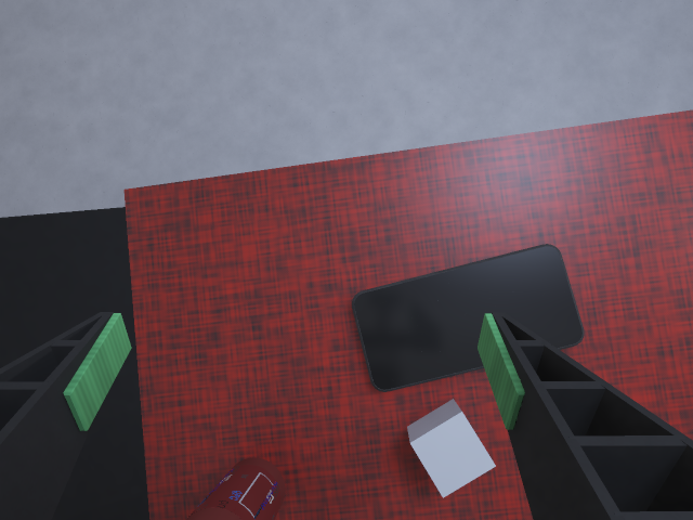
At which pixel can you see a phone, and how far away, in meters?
(452,310), 0.342 meters

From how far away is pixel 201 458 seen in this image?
1.166 feet

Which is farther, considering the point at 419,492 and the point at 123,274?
the point at 123,274

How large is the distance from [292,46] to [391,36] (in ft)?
0.737

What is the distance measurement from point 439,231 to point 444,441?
14.7 centimetres

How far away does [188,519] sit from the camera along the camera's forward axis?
0.261 meters

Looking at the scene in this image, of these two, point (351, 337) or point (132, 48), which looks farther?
point (132, 48)

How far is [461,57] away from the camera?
41.45 inches

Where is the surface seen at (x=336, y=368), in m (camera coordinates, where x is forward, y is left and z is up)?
(0.353, 0.008, -0.081)

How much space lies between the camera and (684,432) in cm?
33.1

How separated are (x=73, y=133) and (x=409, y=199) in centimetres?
104.9

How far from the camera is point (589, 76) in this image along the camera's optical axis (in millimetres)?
1027

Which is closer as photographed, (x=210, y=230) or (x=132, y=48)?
(x=210, y=230)

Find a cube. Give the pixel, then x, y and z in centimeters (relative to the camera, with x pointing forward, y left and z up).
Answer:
(448,447), at (30.4, -6.6, -12.0)

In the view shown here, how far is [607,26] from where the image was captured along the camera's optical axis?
40.66 inches

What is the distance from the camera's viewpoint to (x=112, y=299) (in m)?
0.371

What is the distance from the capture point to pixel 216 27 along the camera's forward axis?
3.623 ft

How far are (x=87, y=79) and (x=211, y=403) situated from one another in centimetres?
106.0

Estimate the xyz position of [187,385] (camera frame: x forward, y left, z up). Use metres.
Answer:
(0.361, 0.120, -0.095)
